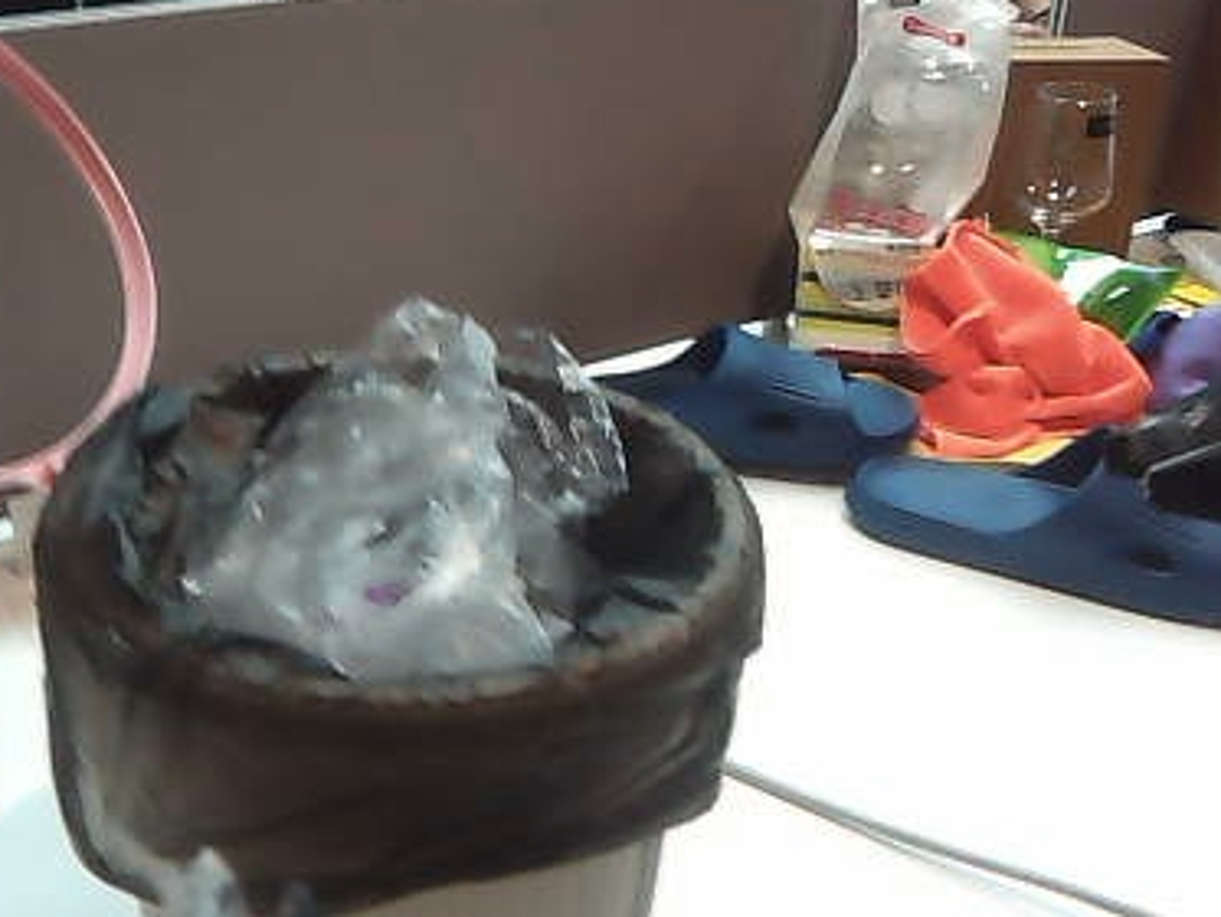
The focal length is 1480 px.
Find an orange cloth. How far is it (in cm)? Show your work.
Position in the image: (1009, 348)
Endpoints: (932, 447), (1065, 299)
Size in pixels = √((1065 − 932)² + (447 − 299)²) = 199 px
Real size ≈ 15.1 cm
Distance from the camera = focal length × real size ÷ size in pixels = 1480 × 15.1 ÷ 199 = 112.3 cm
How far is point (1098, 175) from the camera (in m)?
1.198
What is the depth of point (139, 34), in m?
0.899
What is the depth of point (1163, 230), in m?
1.414
